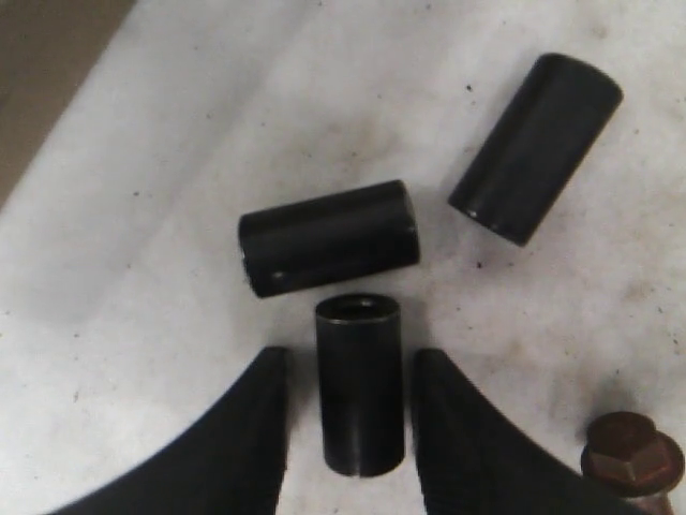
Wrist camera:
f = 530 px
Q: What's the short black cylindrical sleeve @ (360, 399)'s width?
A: 0.017 m.
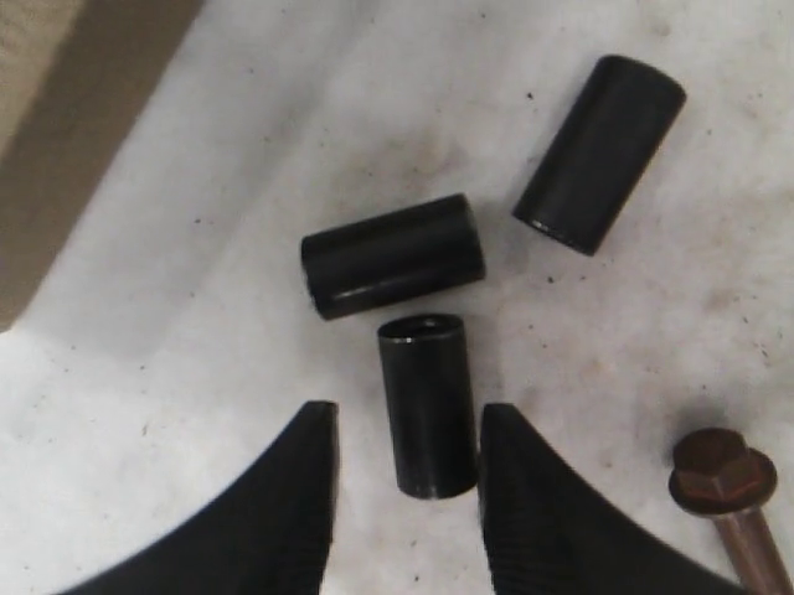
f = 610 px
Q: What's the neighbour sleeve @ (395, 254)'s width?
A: 0.018 m.
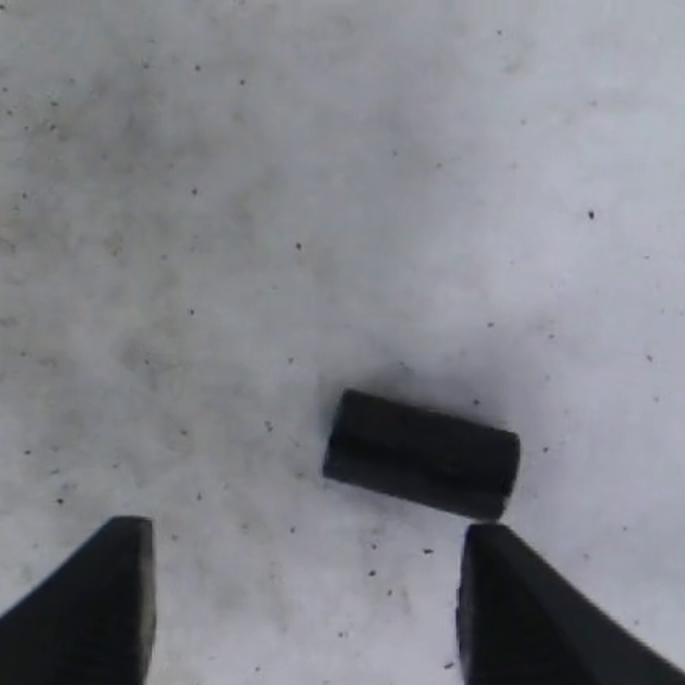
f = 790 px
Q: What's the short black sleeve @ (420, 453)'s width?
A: 0.017 m.
